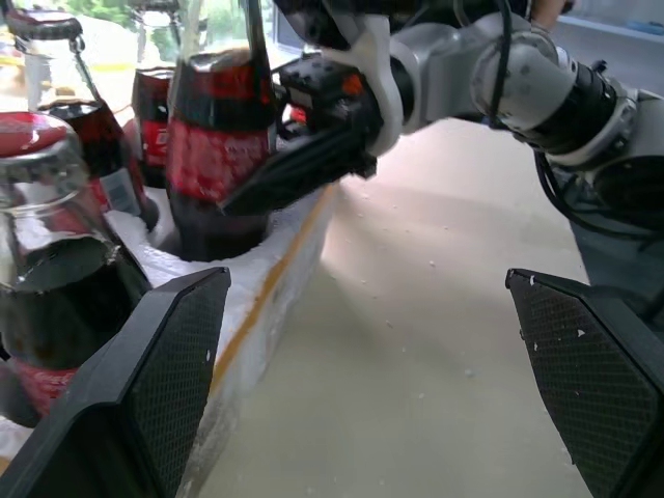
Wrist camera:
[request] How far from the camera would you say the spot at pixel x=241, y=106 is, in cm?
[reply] approximately 17.2 centimeters
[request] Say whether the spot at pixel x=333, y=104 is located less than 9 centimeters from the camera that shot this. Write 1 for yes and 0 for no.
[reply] 0
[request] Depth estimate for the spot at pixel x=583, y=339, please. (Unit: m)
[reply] approximately 0.073 meters
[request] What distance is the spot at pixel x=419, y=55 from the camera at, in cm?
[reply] approximately 22.8 centimeters
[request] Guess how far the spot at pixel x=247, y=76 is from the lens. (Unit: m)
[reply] approximately 0.168 meters
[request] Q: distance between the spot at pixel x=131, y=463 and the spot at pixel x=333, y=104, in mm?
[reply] approximately 178 millimeters
